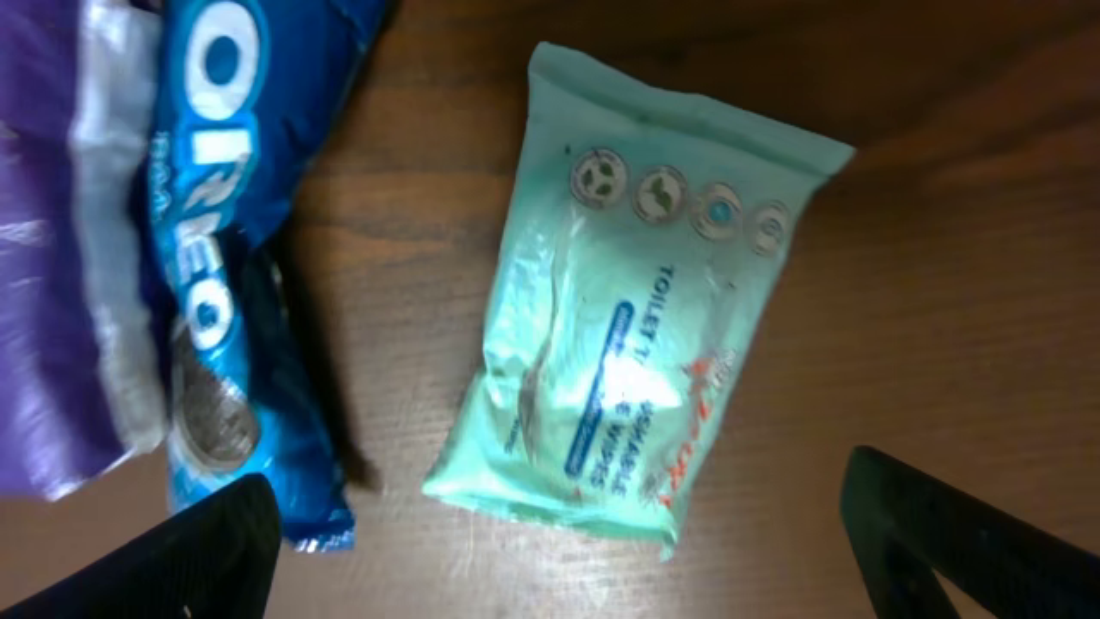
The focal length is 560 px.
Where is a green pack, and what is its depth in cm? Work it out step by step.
Position in the image: (666, 181)
Edge pixels: (547, 522), (695, 95)
Apparent size = sqrt((695 - 547)^2 + (522 - 95)^2) = 452 px
Physical size: about 12.0 cm
Distance from the camera = focal length * physical size / apparent size = 560 * 12.0 / 452 = 14.9 cm
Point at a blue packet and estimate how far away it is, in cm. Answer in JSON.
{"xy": [262, 59], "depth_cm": 13.4}
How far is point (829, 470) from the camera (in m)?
0.18
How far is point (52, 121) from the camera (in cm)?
12.6
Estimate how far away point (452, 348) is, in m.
0.18
